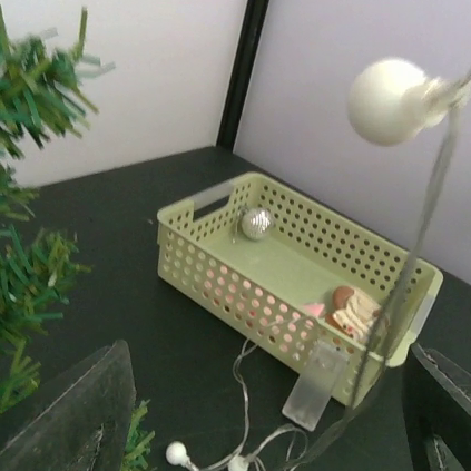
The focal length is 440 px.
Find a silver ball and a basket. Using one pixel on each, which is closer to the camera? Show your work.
Silver ball: pixel (258, 221), depth ≈ 61.3 cm
Basket: pixel (256, 285), depth ≈ 43.2 cm
Comparison: 43.2 < 61.3
Closer: basket
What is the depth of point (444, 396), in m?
0.073
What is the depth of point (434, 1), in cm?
65.7
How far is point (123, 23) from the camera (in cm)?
62.3
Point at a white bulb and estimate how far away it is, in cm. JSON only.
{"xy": [177, 457], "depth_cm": 34.2}
